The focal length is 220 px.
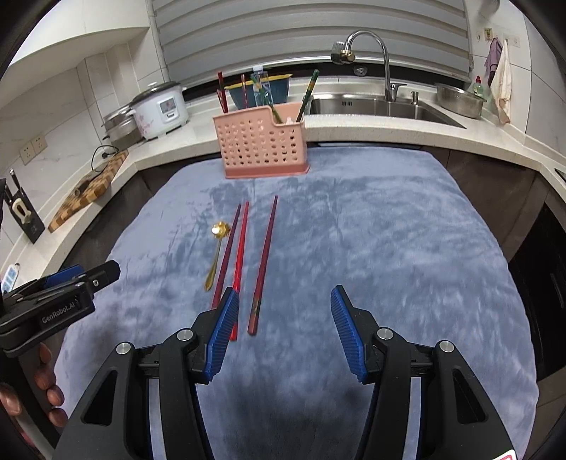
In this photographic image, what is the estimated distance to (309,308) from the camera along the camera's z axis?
218mm

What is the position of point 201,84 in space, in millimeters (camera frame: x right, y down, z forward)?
(-454, -839, 916)

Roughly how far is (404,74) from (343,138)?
81.5 cm

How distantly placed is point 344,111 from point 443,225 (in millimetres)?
823

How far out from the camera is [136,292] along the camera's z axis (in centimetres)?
26.6

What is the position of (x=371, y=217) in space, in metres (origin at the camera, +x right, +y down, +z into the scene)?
(0.122, -0.028, 0.291)

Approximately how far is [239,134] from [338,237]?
0.947 ft

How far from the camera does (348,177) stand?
1.244 feet

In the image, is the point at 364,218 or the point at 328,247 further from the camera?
the point at 364,218

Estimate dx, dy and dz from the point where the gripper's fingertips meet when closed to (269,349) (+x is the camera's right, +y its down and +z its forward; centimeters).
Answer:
(-1.6, 7.1, 6.5)

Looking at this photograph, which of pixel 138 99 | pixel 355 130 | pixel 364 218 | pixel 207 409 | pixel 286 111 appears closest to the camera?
pixel 207 409

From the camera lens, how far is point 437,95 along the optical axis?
668 millimetres

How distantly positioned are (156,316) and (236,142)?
35.3cm

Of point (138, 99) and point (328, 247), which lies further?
point (138, 99)

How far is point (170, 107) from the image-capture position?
0.705m

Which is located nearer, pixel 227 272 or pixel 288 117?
pixel 227 272

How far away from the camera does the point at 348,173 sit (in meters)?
0.387

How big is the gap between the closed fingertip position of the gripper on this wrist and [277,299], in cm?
10.8

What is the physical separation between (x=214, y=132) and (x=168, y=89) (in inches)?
15.57

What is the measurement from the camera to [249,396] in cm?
16.1

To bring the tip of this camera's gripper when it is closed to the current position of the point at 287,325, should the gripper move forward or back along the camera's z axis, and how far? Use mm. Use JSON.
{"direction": "forward", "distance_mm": 80}

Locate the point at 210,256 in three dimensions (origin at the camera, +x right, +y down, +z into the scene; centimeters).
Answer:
(-10.4, 2.6, 29.9)

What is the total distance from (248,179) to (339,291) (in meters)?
0.373

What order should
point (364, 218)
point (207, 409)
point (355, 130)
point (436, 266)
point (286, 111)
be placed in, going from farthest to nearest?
point (355, 130) → point (286, 111) → point (364, 218) → point (436, 266) → point (207, 409)

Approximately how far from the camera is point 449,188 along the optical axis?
1.056 feet

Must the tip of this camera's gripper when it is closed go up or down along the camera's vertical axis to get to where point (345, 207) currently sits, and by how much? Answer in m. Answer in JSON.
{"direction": "up", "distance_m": 0.081}

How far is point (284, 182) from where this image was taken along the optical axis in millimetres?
401
